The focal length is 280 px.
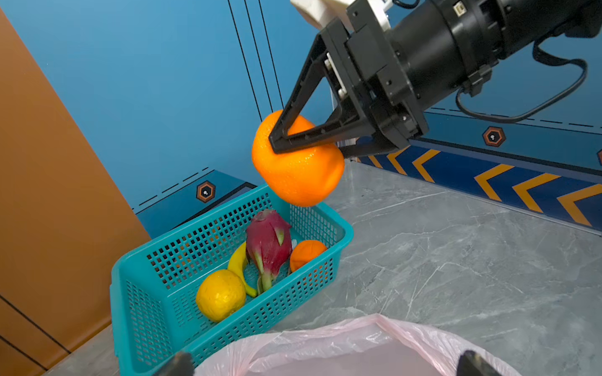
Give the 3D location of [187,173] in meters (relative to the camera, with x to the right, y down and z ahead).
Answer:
(-0.230, -0.026, 0.607)

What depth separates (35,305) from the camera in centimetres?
48.9

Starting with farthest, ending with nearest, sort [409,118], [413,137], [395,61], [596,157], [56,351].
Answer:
[56,351], [596,157], [413,137], [409,118], [395,61]

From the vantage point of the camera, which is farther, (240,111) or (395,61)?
(240,111)

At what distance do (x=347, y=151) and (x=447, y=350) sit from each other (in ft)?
0.594

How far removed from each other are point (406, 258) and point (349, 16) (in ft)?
1.447

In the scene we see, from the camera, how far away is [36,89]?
0.436 meters

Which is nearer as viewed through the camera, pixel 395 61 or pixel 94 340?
pixel 395 61

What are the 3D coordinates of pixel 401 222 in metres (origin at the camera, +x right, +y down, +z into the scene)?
(0.219, 0.071, 0.591)

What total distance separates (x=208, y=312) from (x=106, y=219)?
25.1cm

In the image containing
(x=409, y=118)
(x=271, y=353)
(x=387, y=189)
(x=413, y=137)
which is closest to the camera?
(x=409, y=118)

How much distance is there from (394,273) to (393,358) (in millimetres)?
241

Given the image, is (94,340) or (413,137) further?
(94,340)

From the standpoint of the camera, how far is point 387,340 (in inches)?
9.82

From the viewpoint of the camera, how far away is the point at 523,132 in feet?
1.798

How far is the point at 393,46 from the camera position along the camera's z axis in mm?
177

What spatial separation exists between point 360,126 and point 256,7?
566 millimetres

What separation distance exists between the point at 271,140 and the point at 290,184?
33mm

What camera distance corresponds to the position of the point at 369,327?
0.249 m

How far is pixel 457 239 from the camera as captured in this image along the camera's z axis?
51.8cm

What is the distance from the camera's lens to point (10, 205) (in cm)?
44.4

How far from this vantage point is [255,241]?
522mm

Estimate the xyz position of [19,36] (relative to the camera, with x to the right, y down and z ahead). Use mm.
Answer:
(-366, -183, 417)
